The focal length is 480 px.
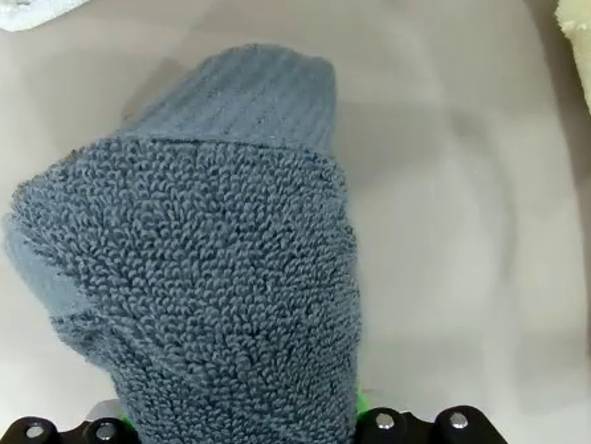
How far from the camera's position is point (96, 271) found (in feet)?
0.269

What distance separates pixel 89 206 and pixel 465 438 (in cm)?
9.4

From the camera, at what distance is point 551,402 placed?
201 millimetres

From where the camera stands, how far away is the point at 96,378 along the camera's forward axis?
16.8 centimetres

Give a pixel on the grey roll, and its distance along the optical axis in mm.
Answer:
(204, 290), 85 mm

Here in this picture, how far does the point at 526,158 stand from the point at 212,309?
130 millimetres

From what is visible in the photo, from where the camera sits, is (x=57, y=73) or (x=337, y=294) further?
(x=57, y=73)

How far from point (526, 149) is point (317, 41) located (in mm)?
84

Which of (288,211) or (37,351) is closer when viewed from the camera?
(288,211)

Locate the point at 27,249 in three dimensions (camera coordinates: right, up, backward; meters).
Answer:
(-0.052, -0.005, -0.083)

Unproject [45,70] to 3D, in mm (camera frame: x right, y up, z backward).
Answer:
(-78, 49, -133)

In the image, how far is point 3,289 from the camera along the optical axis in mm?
153

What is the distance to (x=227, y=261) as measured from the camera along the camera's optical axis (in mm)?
86

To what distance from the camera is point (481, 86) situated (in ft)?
0.494

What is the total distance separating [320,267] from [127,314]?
0.037m

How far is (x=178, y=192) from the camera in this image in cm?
8.5

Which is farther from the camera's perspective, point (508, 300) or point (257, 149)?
point (508, 300)

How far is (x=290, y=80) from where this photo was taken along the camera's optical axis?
104 mm
